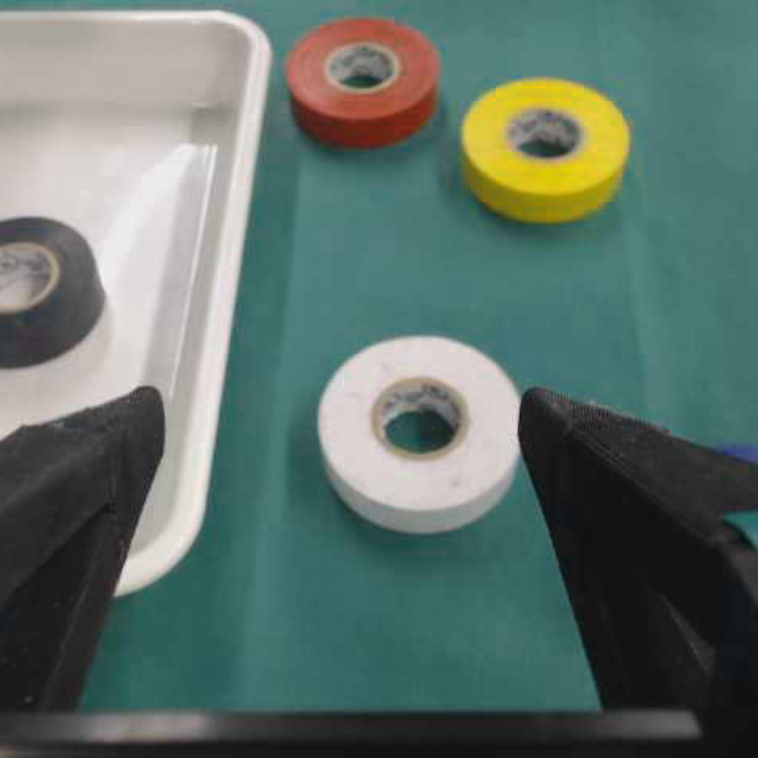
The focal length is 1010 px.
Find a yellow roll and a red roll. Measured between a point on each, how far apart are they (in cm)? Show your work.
Yellow roll: pixel (545, 141), depth ≈ 47.7 cm
Red roll: pixel (363, 75), depth ≈ 50.7 cm
Difference in the image plane ≈ 9.4 cm
Depth difference = 50.7 - 47.7 = 3.0 cm
Straight-line distance = sqrt(difference in the image plane^2 + depth difference^2) = sqrt(9.4^2 + 3.0^2) = 9.9 cm
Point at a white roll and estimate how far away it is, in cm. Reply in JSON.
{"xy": [419, 493], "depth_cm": 35.5}
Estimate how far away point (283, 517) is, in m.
0.374
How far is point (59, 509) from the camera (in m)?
0.119
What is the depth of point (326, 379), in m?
0.408
